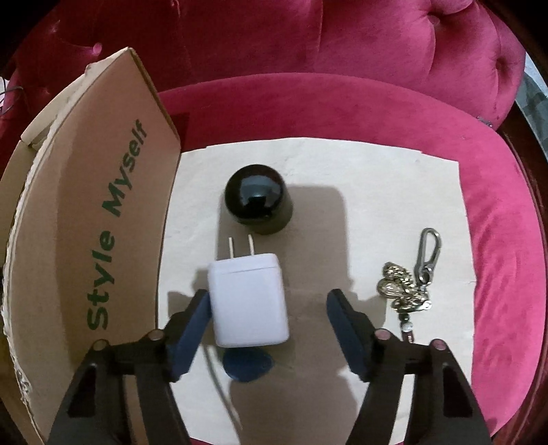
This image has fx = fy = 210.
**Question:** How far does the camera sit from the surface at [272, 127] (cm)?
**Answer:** 17.7 cm

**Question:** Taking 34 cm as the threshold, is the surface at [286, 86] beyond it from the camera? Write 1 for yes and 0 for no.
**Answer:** 0

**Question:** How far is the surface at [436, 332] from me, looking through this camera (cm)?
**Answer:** 11.2 cm

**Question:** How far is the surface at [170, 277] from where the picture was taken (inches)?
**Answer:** 5.6 in

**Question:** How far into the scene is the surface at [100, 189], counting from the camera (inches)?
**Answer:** 3.2 in

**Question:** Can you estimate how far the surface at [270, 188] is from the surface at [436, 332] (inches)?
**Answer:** 6.4 in

